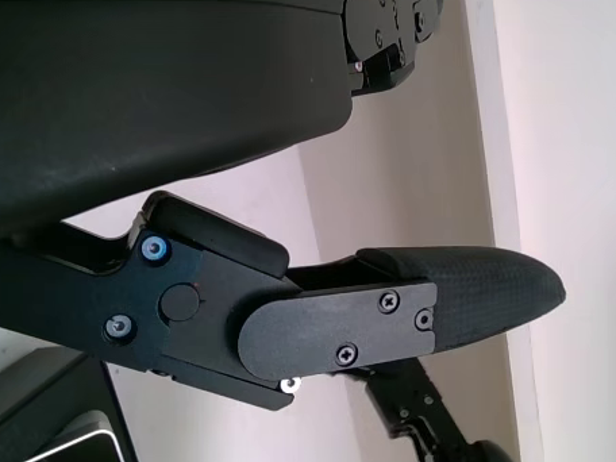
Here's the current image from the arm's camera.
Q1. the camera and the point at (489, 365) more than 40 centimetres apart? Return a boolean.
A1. true

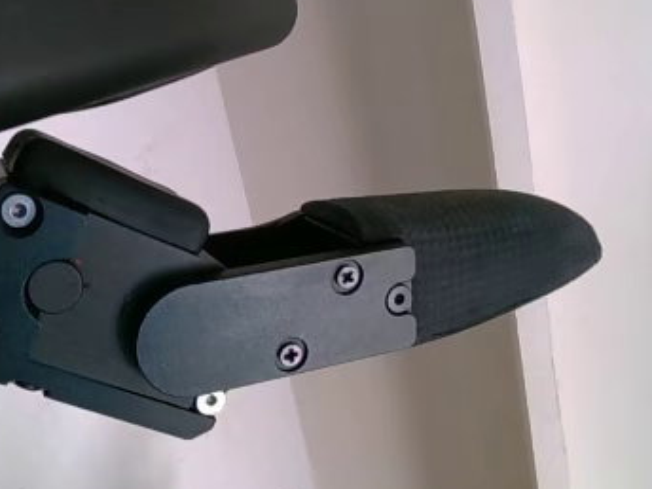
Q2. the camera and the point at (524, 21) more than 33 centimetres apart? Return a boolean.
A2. true

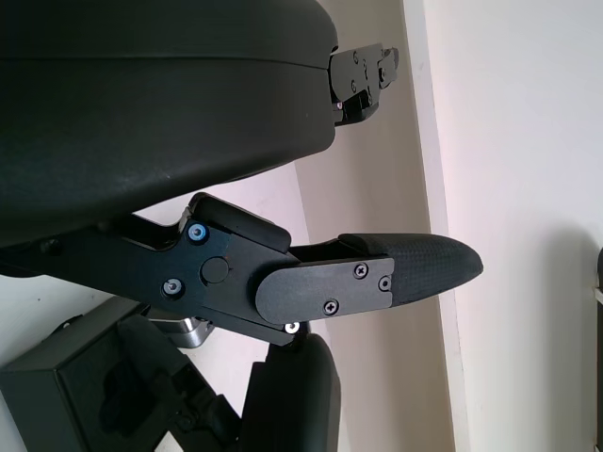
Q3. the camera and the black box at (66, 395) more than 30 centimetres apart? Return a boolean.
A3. false

